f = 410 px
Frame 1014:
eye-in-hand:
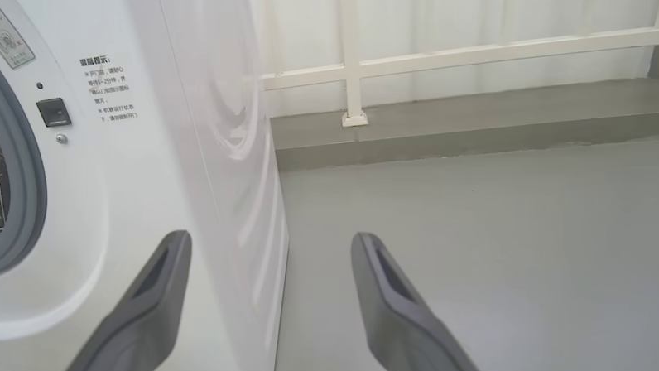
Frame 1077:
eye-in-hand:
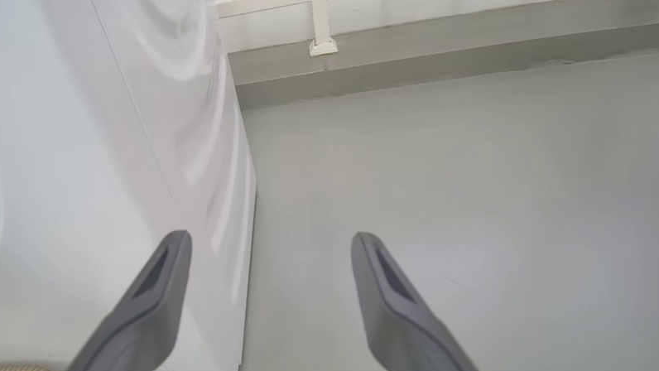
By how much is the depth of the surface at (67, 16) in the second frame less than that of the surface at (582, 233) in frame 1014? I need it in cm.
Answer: 64.9
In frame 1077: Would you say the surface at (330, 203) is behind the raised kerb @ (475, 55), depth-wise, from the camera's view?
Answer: no
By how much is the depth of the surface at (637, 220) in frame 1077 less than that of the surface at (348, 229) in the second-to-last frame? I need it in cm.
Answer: 25.8
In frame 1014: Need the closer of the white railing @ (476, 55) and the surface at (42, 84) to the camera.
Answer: surface at (42, 84)
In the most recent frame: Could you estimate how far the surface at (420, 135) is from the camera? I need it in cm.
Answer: 89.6
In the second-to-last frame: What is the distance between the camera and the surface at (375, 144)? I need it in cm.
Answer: 116.5
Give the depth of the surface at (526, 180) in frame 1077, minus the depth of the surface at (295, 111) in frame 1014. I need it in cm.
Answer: -58.8
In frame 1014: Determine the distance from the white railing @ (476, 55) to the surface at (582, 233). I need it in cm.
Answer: 56.8
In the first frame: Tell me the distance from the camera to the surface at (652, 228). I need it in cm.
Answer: 84.6
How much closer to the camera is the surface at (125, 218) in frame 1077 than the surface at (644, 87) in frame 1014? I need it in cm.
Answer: 101.1
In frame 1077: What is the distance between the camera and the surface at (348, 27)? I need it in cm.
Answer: 124.8
